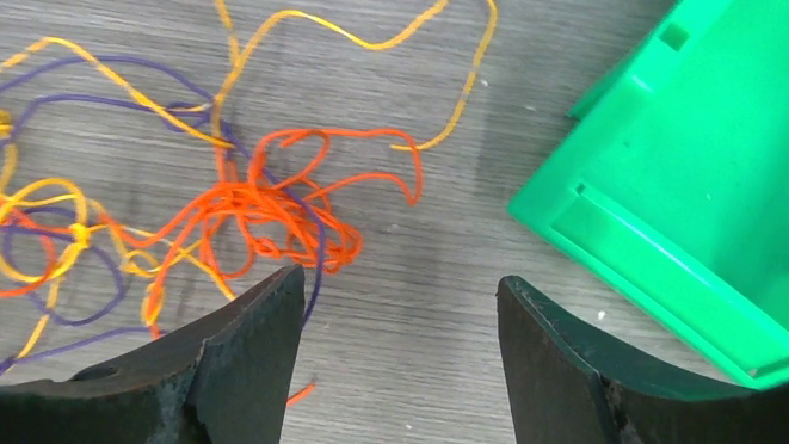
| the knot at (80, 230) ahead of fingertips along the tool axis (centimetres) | 4.8 |
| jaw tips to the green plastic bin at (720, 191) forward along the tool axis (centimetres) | 6.6 |
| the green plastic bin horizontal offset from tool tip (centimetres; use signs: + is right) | 13.3 |
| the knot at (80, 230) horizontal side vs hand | left |
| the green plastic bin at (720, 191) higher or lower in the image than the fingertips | higher |
